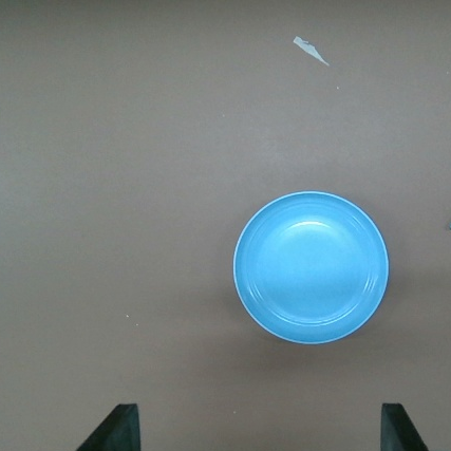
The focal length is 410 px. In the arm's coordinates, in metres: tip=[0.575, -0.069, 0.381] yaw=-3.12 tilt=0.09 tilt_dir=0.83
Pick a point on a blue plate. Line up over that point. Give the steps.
Blue plate: pixel (311, 271)
Spot straight below the gripper: (298, 260)
Error right in the picture ≈ 0.017 m
Error up in the picture ≈ -0.016 m
Picture right, in the arm's axes = (cos(yaw), sin(yaw)) = (cos(-3.12), sin(-3.12)) = (-1.000, -0.022)
Picture up, in the arm's axes = (-sin(yaw), cos(yaw)) = (0.022, -1.000)
Move = error right * picture right + error up * picture up = 0.017 * (-1.000, -0.022) + (-0.016) * (0.022, -1.000) = (-0.017, 0.016) m
Target = tip + move = (0.575, -0.069) + (-0.017, 0.016) = (0.558, -0.053) m
Distance to move = sqrt((-0.017)^2 + 0.016^2) = 0.023 m
Lined up to begin with (within 0.02 m)? 0.023 >= 0.02, so no
